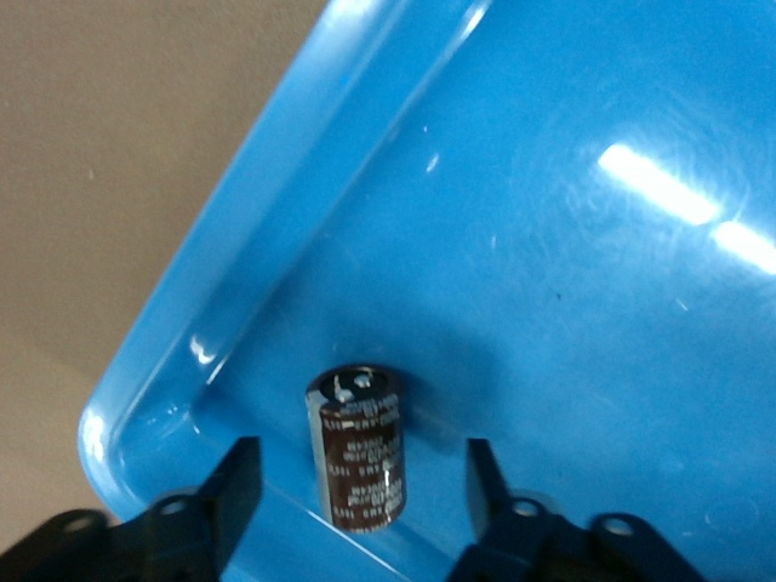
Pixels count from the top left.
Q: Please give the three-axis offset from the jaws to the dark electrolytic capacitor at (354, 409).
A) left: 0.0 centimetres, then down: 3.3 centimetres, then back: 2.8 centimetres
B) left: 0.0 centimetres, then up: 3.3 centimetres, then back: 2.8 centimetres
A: B) left: 0.0 centimetres, then up: 3.3 centimetres, then back: 2.8 centimetres
